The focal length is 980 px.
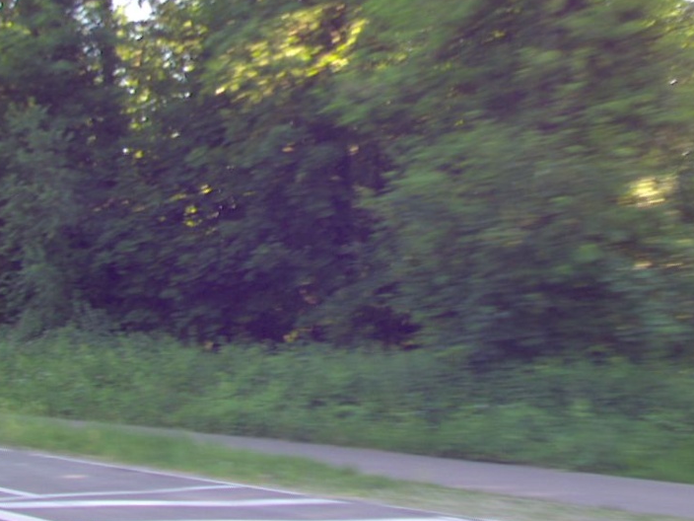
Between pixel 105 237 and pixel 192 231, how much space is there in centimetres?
246

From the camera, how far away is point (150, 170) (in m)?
28.0

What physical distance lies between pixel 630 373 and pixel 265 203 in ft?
40.3

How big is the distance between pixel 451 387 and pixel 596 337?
2.70 meters

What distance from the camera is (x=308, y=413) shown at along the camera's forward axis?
14881 mm

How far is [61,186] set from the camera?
24.6 metres

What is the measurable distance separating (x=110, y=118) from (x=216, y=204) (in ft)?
13.8

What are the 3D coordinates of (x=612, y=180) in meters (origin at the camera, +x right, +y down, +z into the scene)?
(3.31, -0.97, 12.64)

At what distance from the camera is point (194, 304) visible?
2421 cm

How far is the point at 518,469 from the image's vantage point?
11.9m

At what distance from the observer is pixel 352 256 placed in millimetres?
24734

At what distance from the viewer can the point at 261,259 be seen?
876 inches

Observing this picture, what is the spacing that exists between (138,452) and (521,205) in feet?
23.2

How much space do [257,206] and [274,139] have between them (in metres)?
2.25

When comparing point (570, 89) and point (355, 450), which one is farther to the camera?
point (570, 89)

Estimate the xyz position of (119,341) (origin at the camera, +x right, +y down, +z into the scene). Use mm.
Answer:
(-5290, 1830, 22510)

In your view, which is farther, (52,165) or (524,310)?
(52,165)

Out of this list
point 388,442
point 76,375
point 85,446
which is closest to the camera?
point 85,446

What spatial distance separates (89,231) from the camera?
26.5 m

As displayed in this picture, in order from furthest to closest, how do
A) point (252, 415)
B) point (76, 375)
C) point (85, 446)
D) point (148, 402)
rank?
point (76, 375)
point (148, 402)
point (252, 415)
point (85, 446)

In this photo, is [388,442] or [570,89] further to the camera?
[570,89]

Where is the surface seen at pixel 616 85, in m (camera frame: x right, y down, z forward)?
(3.99, -2.52, 15.07)

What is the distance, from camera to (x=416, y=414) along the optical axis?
13.9 meters
